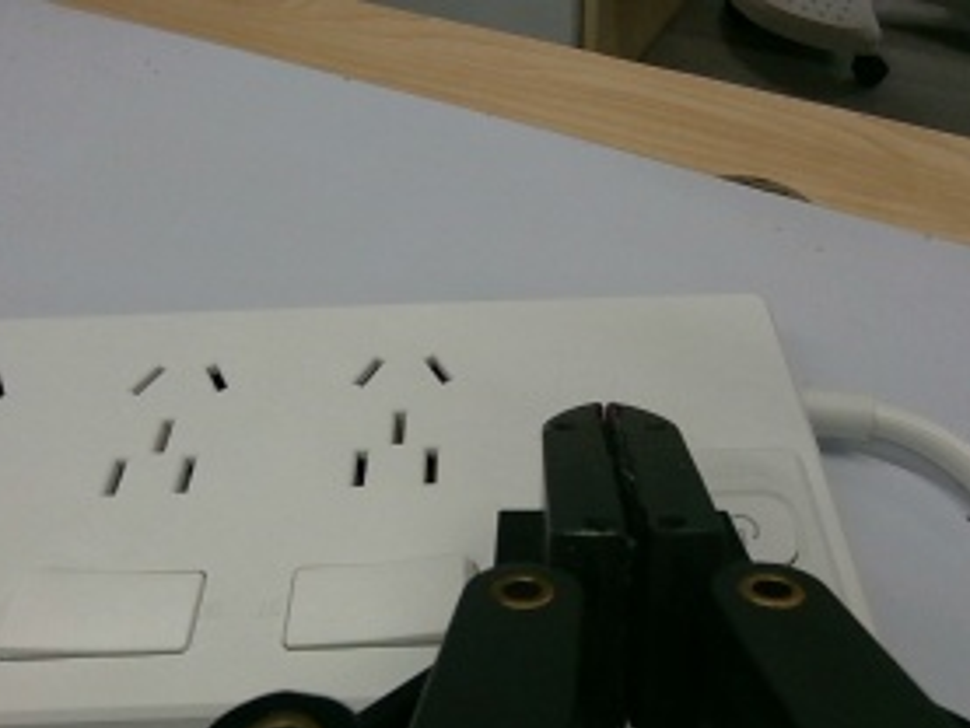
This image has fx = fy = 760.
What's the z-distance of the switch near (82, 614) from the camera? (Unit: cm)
11.9
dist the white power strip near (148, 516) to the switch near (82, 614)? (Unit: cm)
1.9
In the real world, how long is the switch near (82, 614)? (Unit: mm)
30
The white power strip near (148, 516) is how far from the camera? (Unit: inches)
5.1
